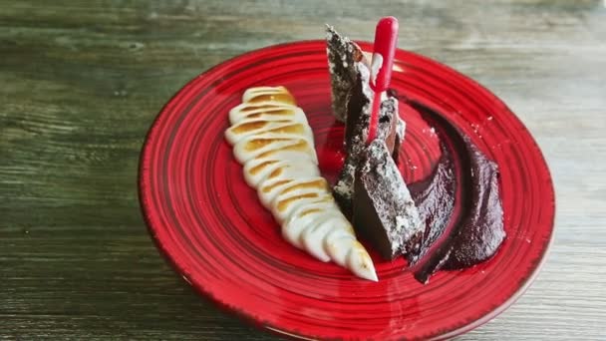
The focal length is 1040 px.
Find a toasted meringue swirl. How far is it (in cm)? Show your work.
Location: (293, 176)
Opposite edges: (245, 91), (365, 278)
Size in pixels = √((365 - 245)² + (278 - 91)²) = 222 px
Actual size ≈ 13.8 cm
Depth = focal length · actual size / size in pixels = 1040 · 13.8 / 222 = 64.6 cm
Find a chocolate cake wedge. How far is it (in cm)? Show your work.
Location: (385, 204)
Opposite edges: (370, 144), (399, 254)
Size in pixels = √((399 - 370)² + (254 - 144)²) = 114 px
Actual size ≈ 6.6 cm
Depth = focal length · actual size / size in pixels = 1040 · 6.6 / 114 = 60.2 cm
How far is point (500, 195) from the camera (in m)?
0.652
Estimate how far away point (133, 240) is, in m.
0.658
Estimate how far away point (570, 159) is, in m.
0.744
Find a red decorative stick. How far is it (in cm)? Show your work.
Location: (382, 67)
Opposite edges: (369, 143), (389, 17)
Size in pixels = √((389 - 369)² + (143 - 17)²) = 128 px
Actual size ≈ 7.3 cm
Depth = focal length · actual size / size in pixels = 1040 · 7.3 / 128 = 59.3 cm
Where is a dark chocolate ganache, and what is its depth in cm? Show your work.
Location: (448, 216)
Opposite edges: (455, 268), (457, 129)
Size in pixels = √((457 - 455)² + (268 - 129)²) = 139 px
Actual size ≈ 8.6 cm
Depth = focal length · actual size / size in pixels = 1040 · 8.6 / 139 = 64.3 cm
